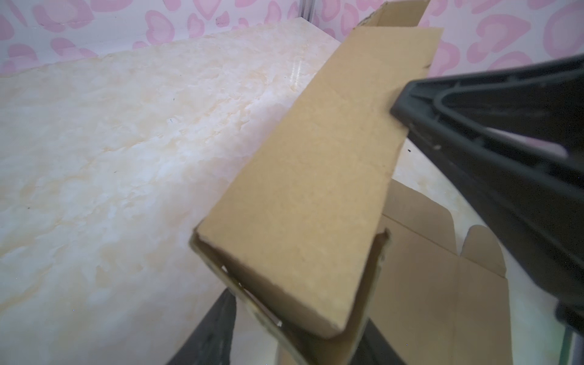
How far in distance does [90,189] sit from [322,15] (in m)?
0.673

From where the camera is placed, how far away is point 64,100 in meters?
0.299

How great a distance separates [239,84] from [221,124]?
0.349 feet

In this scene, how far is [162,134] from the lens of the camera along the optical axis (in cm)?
28.9

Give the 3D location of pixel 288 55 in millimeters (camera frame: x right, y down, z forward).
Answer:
(8, -265, 458)

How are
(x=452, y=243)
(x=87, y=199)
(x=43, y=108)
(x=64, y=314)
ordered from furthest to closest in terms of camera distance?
(x=43, y=108) > (x=452, y=243) > (x=87, y=199) > (x=64, y=314)

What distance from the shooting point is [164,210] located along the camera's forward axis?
0.230 m

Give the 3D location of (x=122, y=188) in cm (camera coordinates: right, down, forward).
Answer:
(-18.8, 0.7, 23.7)

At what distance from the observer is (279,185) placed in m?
0.070

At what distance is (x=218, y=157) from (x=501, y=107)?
0.871ft

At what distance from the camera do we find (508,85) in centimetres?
6.7

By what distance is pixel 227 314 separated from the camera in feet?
0.266

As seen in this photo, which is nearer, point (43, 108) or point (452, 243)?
point (452, 243)

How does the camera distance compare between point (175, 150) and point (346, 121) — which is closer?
point (346, 121)

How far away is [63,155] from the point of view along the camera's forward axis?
0.823 ft

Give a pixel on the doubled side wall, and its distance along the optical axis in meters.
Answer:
[309,176], 0.073 meters

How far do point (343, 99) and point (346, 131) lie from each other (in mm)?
18

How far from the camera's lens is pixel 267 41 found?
0.481 metres
